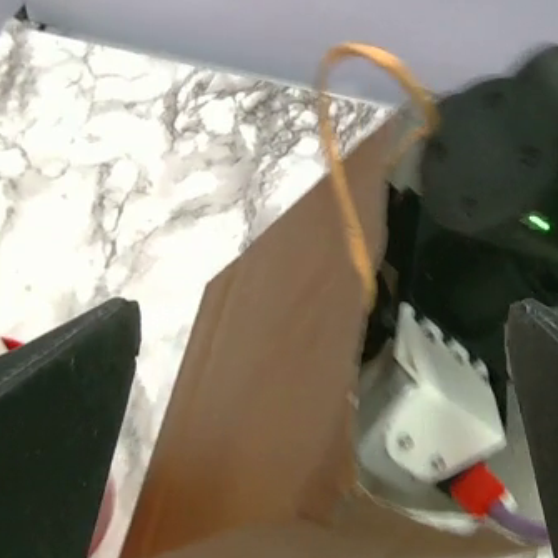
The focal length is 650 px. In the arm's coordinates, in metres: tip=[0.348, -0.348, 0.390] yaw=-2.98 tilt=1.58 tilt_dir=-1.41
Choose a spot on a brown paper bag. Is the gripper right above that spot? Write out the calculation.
Brown paper bag: at (254, 508)
Going straight down, the gripper lands at: (295, 488)
Gap right in the image ≈ -0.015 m
Gap up in the image ≈ 0.002 m
Image right, in the arm's axes = (cos(yaw), sin(yaw)) = (cos(-2.98), sin(-2.98)) = (-0.987, -0.161)
Image up, in the arm's axes = (-sin(yaw), cos(yaw)) = (0.161, -0.987)
Move = gap right × image right + gap up × image up = -0.015 × (-0.987, -0.161) + 0.002 × (0.161, -0.987) = (0.015, 0.000) m
Goal = tip + move = (0.348, -0.348) + (0.015, 0.000) = (0.363, -0.348) m
Distance to move = √(0.015² + 0.000²) = 0.015 m
Lined up (within 0.02 m)? 0.015 < 0.02, so yes
